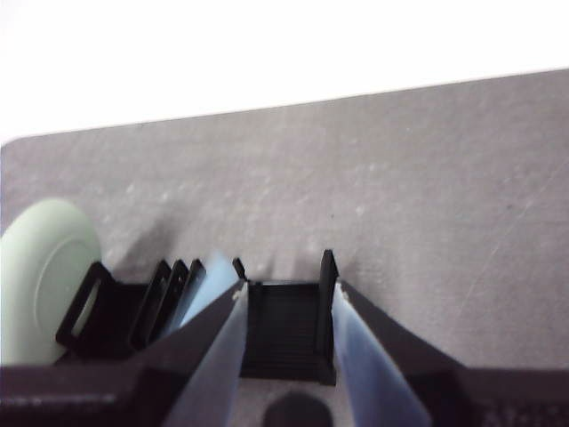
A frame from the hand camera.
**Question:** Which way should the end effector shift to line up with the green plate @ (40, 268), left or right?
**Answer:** left

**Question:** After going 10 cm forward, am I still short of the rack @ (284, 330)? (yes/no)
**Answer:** yes

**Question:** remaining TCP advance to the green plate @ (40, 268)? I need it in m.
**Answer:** roughly 0.243 m

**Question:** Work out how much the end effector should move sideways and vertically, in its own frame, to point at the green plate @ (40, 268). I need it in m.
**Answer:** 0.252 m left, then 0.127 m down

